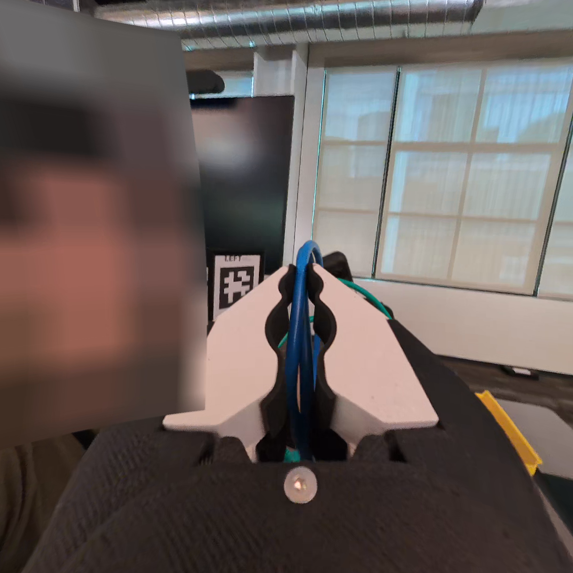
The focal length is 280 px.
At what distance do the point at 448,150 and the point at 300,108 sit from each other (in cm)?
149.4

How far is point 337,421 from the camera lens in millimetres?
70

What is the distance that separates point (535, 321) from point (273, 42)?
342.6cm

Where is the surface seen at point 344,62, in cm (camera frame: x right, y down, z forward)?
(57.4, -215.6, 269.8)

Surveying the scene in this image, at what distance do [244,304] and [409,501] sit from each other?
0.076 m

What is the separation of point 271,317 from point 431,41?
11.212 ft

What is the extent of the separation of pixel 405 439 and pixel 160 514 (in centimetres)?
4.9

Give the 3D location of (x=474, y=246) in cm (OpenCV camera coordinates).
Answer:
(187.8, -39.8, 266.7)

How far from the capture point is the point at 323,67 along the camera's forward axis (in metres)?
2.753

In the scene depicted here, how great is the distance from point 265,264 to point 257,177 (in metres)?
0.488

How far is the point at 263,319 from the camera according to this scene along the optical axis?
0.098 m

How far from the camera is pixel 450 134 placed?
2.604m

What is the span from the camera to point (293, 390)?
11.1cm

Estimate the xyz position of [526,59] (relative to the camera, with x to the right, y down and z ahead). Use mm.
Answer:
(2115, -1991, 2347)

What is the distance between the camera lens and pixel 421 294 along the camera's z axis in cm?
279.4

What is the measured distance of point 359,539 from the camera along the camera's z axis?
0.043m

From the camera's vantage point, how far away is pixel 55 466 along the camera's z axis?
0.322 meters

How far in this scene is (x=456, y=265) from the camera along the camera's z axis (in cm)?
273.6
